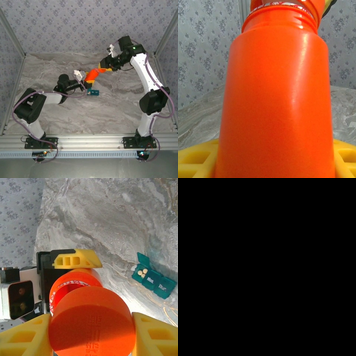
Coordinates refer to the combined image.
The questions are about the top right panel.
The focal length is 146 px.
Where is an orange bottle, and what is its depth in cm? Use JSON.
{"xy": [276, 103], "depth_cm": 4.9}
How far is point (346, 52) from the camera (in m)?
0.587
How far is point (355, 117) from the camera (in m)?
0.412
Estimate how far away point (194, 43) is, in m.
0.499
